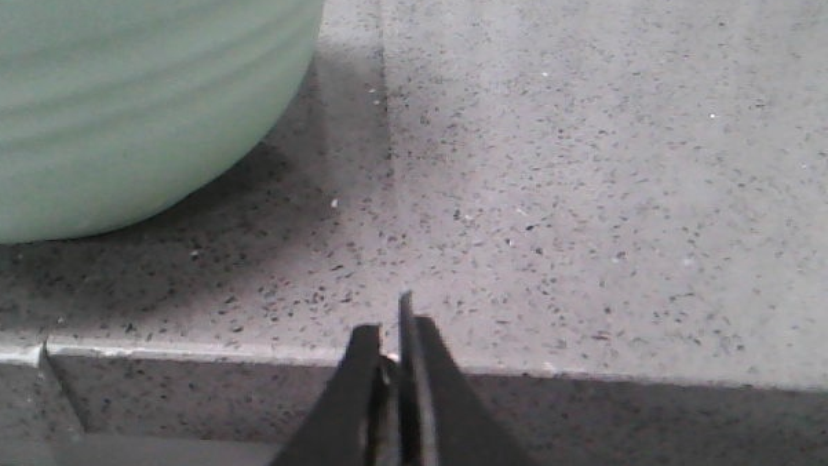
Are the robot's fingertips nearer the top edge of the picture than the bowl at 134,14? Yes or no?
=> no
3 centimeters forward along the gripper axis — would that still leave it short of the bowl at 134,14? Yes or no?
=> yes
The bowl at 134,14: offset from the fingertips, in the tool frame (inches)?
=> 2.2 inches to the left, 2.1 inches up, 1.9 inches forward
